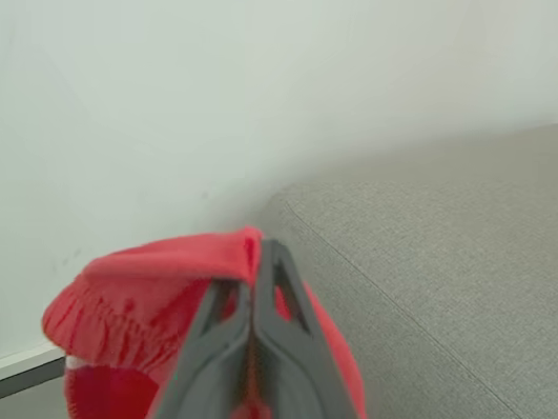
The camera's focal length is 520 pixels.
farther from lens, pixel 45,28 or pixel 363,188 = pixel 363,188
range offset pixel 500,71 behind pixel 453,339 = 59.5 cm
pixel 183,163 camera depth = 68.3 cm
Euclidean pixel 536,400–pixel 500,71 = 82.0 cm
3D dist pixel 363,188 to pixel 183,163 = 24.0 cm
